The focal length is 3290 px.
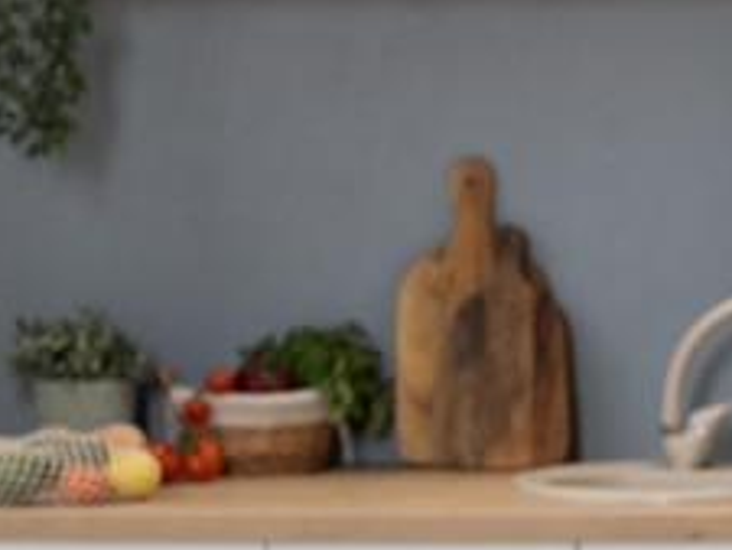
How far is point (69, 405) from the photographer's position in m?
5.60

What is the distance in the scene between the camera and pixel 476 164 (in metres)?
5.70

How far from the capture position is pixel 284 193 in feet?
18.9

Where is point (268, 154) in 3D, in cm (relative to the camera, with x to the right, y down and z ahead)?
(-17, -21, 576)

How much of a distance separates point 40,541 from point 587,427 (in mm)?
1092

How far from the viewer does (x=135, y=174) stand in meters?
5.78

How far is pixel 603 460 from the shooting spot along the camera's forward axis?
5.71m

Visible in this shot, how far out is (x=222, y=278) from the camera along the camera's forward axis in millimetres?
5770

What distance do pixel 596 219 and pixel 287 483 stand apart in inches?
29.2

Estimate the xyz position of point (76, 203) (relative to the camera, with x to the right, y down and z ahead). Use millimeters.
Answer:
(-509, -125, 5790)

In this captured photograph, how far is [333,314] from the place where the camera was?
576 cm

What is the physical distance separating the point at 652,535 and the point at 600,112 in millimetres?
989

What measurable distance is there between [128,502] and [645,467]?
3.04ft

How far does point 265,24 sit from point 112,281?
52cm

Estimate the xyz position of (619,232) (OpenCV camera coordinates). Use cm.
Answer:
(44, -7, 571)

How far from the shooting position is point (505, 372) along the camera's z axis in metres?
5.63

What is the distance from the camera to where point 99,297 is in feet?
19.0

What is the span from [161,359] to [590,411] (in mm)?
759
